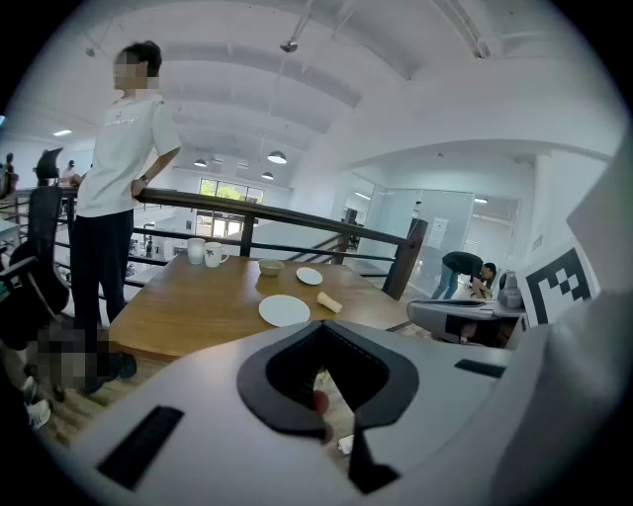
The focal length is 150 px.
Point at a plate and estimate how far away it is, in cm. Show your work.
Pixel: (285, 309)
Edges: (259, 310), (310, 310)
Size in the image = 310 - 259 = 51 px
Real size ~ 15.1 cm
Depth = focal length * real size / size in the image = 150 * 15.1 / 51 = 44.4 cm
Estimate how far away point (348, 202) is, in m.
3.966
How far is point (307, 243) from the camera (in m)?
2.516
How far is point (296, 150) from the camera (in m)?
3.922
